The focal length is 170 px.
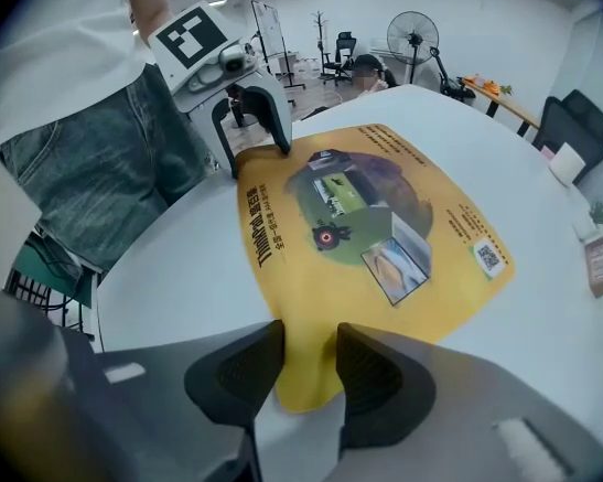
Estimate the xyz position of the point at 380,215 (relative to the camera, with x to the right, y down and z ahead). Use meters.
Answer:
(0.072, -0.023, 0.140)

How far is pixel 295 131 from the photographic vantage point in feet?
0.800

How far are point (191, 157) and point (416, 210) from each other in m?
0.395

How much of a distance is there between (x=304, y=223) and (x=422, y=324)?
12.4 cm

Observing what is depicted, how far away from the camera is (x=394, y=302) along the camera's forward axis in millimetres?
103

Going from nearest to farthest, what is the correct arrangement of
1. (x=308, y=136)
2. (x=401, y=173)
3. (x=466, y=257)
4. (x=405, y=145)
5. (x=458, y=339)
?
(x=458, y=339) < (x=466, y=257) < (x=401, y=173) < (x=405, y=145) < (x=308, y=136)

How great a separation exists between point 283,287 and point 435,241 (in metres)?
0.135

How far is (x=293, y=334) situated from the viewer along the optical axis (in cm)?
10.5

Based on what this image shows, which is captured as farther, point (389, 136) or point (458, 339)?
point (389, 136)

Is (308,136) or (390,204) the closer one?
(390,204)

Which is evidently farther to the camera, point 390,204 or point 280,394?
point 390,204

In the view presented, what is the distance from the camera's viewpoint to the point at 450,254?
111 mm

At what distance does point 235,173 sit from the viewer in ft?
0.635

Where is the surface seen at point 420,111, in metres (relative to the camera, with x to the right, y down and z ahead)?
(0.250, -0.281, 0.254)

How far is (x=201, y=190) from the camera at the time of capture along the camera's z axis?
0.205m

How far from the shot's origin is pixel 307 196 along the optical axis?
165mm

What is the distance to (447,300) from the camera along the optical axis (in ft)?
0.310

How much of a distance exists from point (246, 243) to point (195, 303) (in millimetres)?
70

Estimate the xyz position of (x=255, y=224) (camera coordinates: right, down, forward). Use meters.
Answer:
(-0.045, -0.016, 0.158)

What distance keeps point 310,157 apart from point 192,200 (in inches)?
6.42

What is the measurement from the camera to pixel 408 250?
0.392 ft

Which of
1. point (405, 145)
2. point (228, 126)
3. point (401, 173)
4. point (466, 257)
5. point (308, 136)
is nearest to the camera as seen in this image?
point (466, 257)

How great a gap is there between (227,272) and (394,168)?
8.18 inches
